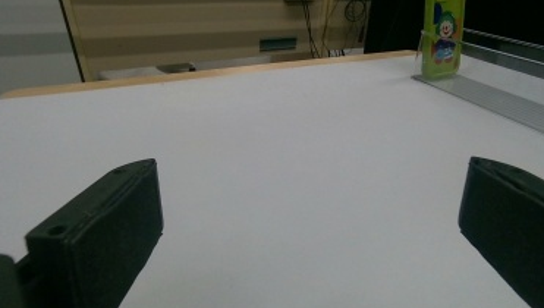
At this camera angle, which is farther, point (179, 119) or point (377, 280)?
point (179, 119)

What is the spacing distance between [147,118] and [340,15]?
5.264 feet

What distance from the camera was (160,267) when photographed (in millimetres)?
182

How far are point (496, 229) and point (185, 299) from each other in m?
0.145

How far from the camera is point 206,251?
0.194m

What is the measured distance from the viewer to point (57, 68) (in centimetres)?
124.5

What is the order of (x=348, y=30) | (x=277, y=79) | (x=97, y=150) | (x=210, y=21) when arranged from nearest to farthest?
(x=97, y=150), (x=277, y=79), (x=210, y=21), (x=348, y=30)

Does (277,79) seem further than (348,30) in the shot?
No

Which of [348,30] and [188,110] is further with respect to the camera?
[348,30]

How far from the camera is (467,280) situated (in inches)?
7.23

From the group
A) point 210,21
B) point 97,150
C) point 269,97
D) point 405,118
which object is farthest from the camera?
point 210,21

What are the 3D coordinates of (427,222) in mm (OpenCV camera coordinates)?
(111, 49, 225)

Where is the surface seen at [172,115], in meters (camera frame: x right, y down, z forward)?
(-0.110, -0.043, 0.352)

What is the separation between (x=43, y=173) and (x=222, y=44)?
53.84 inches

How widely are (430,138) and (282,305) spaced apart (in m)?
0.254

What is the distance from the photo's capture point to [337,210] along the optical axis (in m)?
0.232

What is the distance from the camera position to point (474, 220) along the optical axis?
88mm

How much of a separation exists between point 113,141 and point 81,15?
47.04 inches

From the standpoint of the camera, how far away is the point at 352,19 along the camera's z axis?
1739 millimetres

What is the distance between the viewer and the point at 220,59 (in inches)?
60.76

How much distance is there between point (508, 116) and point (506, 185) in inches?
15.70

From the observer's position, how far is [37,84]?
1239 mm

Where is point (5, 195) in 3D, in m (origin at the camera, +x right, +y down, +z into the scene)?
(-0.192, 0.030, 0.228)
